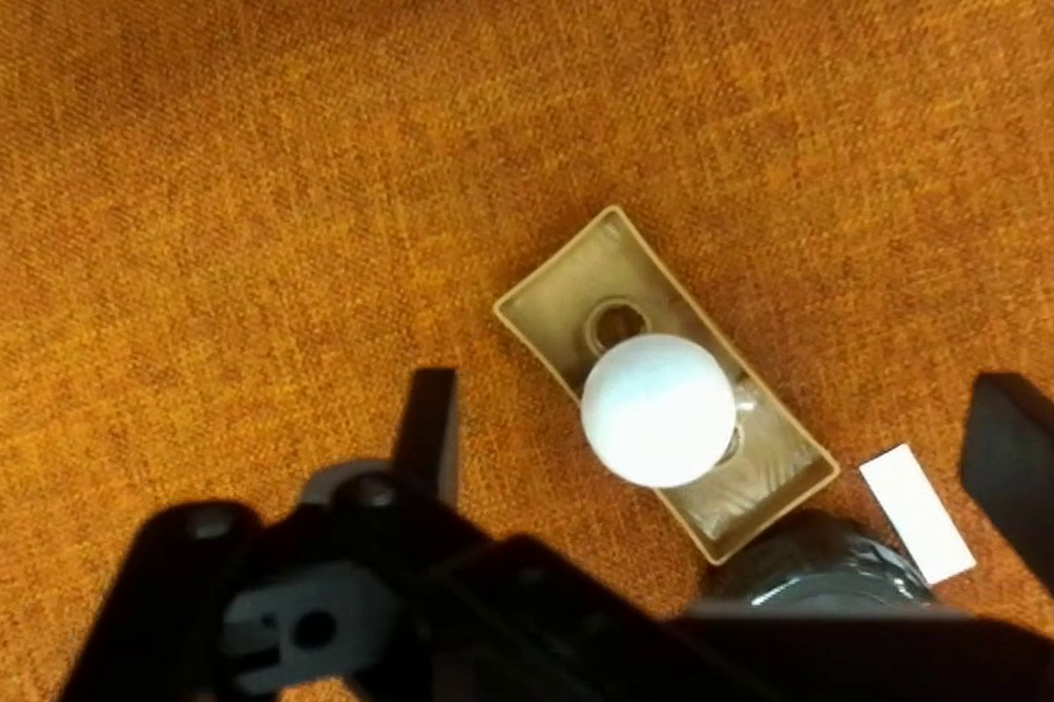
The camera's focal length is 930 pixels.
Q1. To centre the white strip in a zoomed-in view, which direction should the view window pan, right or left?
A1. right

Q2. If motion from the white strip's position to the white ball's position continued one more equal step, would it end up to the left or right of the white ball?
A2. left

